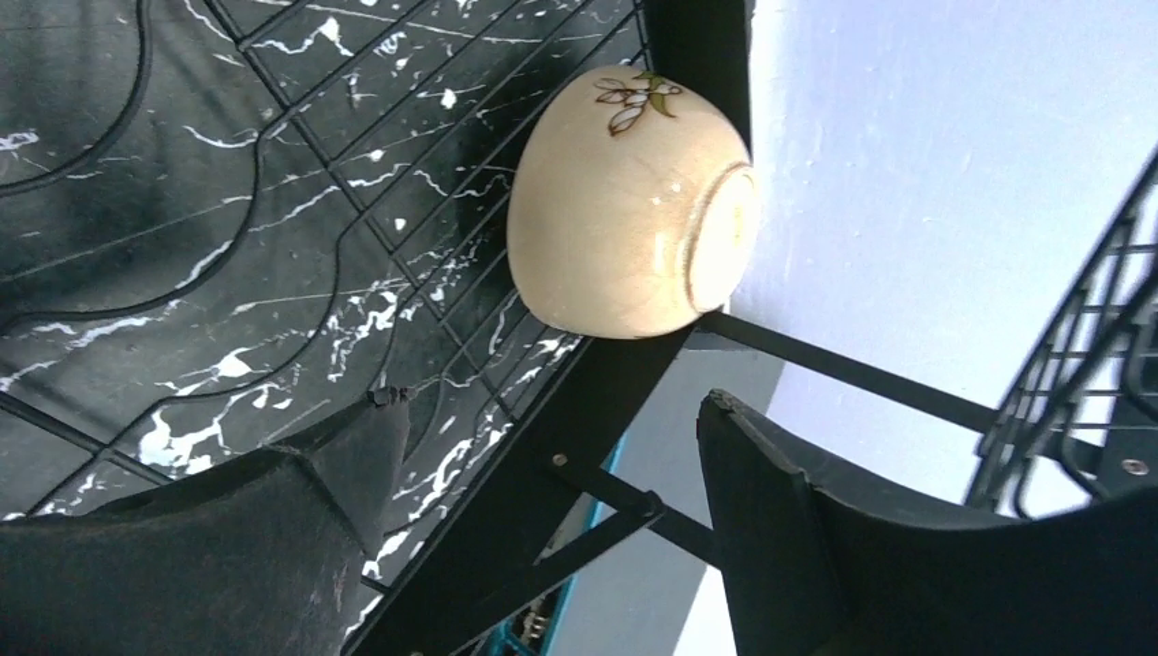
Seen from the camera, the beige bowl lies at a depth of 21.3 cm.
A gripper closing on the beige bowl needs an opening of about 10.1 cm.
